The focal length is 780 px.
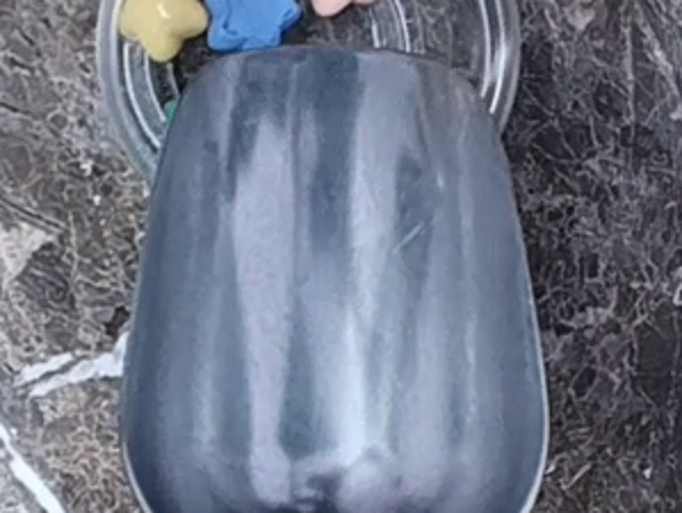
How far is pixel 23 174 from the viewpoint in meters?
0.190

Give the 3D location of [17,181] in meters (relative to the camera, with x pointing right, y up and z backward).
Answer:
(-0.083, 0.020, -0.189)

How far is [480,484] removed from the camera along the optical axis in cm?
10.4

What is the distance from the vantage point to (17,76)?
0.606 feet

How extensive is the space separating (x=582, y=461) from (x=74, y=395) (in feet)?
0.553

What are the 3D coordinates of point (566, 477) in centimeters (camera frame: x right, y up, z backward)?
(7.8, -7.6, -25.5)

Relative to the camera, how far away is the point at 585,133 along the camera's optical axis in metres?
0.233

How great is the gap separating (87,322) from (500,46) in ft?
0.430

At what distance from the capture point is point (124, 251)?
0.201 m

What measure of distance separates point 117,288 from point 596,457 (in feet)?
0.558

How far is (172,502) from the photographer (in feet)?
0.328

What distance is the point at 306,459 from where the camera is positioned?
0.331 feet

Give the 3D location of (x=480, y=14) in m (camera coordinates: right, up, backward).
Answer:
(0.037, 0.064, -0.197)

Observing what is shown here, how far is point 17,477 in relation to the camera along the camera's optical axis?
20.2 cm

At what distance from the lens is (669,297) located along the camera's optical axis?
0.254 meters
